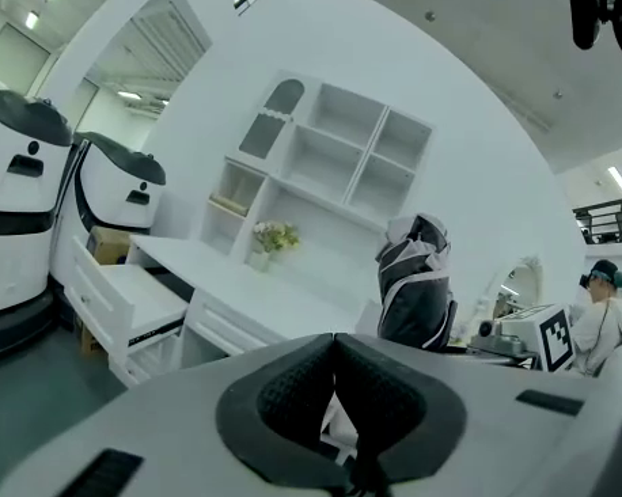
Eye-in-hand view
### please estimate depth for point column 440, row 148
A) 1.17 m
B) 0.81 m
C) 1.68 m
A) 1.17 m

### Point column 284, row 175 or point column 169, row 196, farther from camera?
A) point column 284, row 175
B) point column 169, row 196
B) point column 169, row 196

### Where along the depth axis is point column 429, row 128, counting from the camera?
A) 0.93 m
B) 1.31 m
A) 0.93 m

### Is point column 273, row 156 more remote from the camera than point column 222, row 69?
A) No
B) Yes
A) No

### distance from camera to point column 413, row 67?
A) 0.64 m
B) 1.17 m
B) 1.17 m

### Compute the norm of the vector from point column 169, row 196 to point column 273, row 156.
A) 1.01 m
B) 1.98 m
A) 1.01 m

